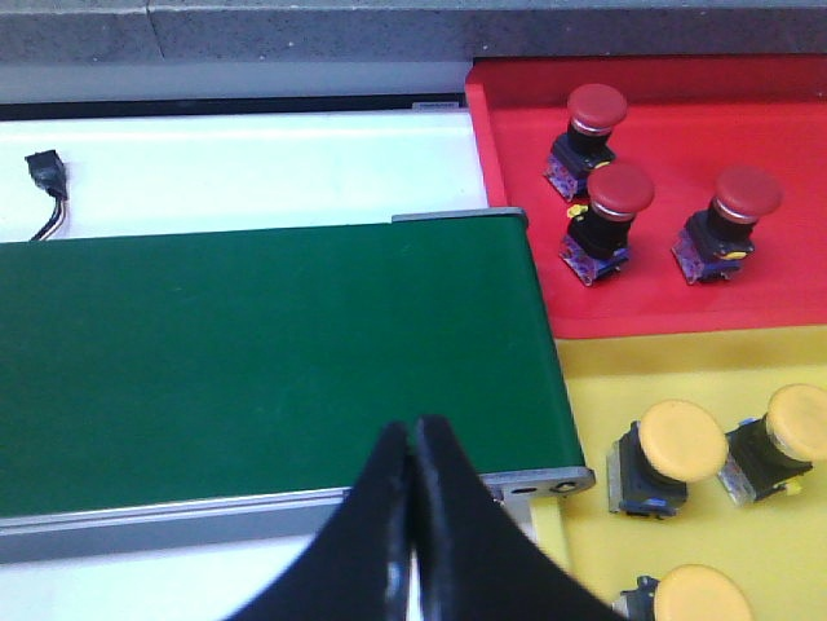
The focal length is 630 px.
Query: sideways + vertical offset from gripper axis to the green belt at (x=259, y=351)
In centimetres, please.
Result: Left 7.8 centimeters, then down 6.5 centimeters
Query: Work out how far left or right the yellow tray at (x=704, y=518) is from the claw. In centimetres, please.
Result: Right 15.2 centimeters
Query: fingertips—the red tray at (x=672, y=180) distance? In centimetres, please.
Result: About 42.7 centimeters
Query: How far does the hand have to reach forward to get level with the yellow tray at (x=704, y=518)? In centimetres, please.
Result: About 17.9 centimeters
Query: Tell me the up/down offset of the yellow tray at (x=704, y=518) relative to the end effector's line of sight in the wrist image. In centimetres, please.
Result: Down 15.8 centimeters
